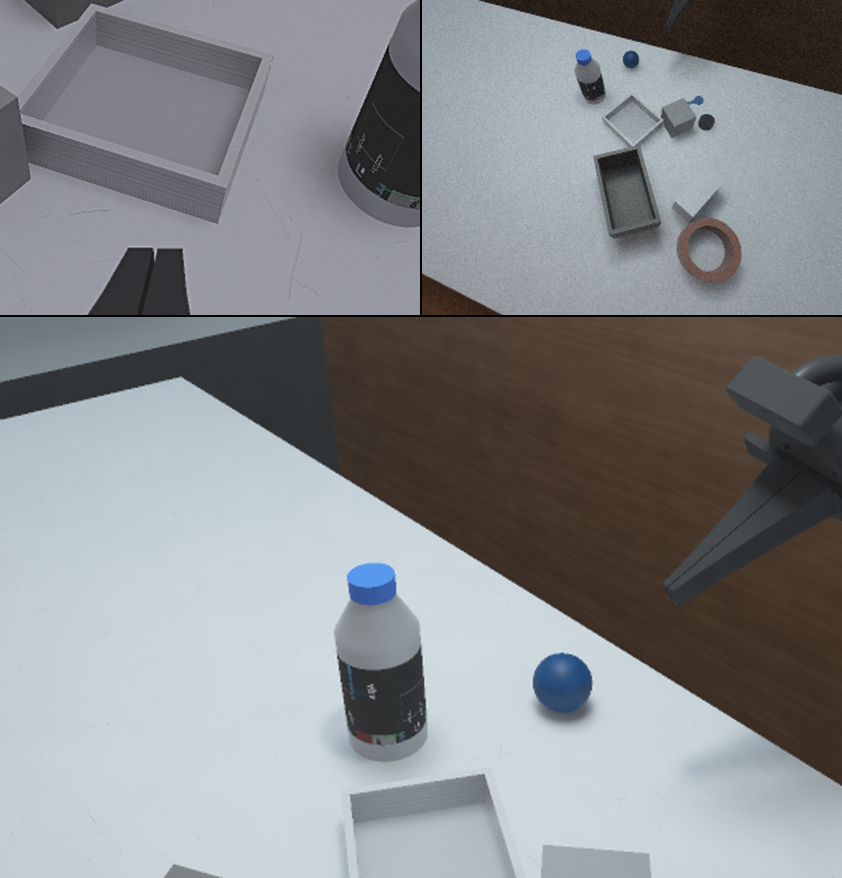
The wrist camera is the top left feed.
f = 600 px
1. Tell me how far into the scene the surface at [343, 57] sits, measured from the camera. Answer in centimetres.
Close to 36.0cm.
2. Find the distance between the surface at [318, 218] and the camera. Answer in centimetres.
The camera is 28.1cm from the surface at [318, 218].
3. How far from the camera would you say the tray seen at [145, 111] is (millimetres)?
308mm from the camera.
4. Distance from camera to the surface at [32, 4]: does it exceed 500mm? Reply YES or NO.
NO
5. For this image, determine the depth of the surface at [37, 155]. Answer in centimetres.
27.5cm, roughly.
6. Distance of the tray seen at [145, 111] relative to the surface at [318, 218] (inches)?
The distance is about 4.0in.
